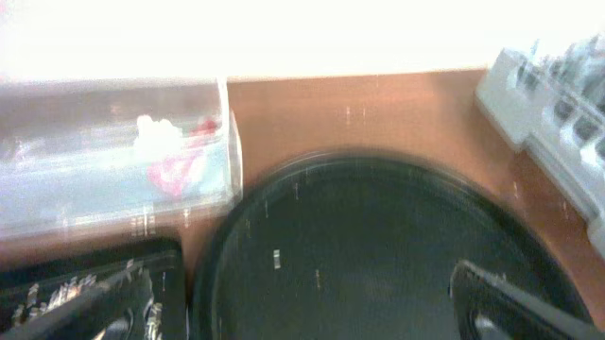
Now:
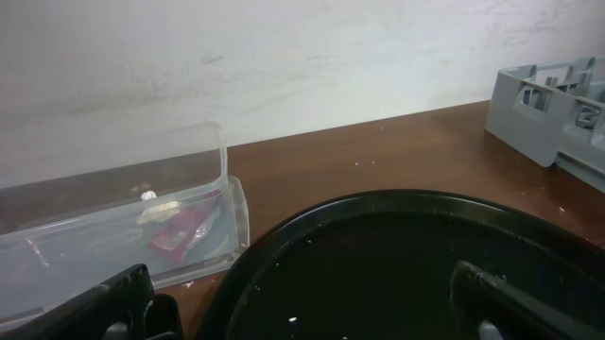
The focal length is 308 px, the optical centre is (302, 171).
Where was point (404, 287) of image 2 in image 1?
[371, 237]
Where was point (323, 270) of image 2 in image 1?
[305, 214]
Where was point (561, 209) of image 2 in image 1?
[515, 183]
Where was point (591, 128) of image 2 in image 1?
[565, 117]
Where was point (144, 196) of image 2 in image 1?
[139, 121]
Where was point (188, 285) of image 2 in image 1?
[186, 211]
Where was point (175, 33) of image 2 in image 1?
out of view
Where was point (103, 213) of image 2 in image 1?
[109, 148]
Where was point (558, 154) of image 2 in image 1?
[530, 134]
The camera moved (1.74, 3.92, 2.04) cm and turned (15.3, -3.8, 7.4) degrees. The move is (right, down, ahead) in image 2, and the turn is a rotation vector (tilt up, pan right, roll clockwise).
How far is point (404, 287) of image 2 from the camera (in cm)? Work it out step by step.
Same point in image 1: (371, 237)
Lens distortion: small
Without the rotation = (371, 237) rotated by (-15.3, 3.8, -7.4) degrees = (415, 320)
Shift in y = 320 - 287 = 33 px
Pixels from centre = 320 - 171 = 149 px
Depth = (focal length · move down - pixels from centre · move ahead) / shift = (308 · 3.92 - 149 · 2.04) / 33 = (1207.36 - 303.96) / 33 = 903.4 / 33 = 27.4 cm
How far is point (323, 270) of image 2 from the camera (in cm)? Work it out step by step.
Same point in image 1: (305, 214)
Lens distortion: small
Without the rotation = (305, 214) rotated by (-15.3, 3.8, -7.4) degrees = (338, 301)
Shift in y = 301 - 270 = 31 px
Pixels from centre = 301 - 171 = 130 px
Depth = (focal length · move down - pixels from centre · move ahead) / shift = (308 · 3.92 - 130 · 2.04) / 31 = (1207.36 - 265.2) / 31 = 942.16 / 31 = 30.4 cm
